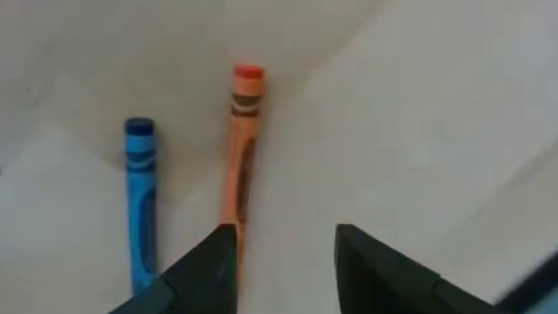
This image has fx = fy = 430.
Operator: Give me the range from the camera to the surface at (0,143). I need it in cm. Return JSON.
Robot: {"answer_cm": 11.3}
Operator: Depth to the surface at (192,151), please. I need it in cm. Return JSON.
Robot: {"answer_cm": 13.1}
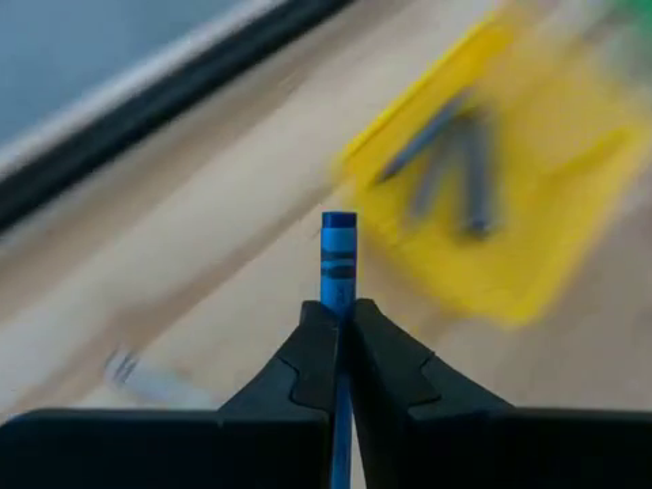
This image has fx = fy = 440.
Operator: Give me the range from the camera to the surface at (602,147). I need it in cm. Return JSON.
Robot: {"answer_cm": 26.9}
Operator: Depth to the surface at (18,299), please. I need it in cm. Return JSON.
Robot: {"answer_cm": 20.9}
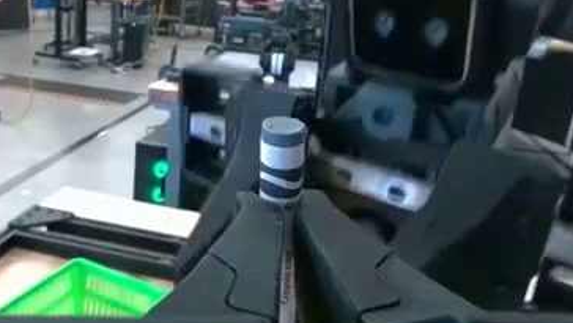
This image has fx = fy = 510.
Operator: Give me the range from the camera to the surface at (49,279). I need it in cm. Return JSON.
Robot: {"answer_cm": 47.3}
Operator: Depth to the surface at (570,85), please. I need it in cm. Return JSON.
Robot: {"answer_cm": 394.0}
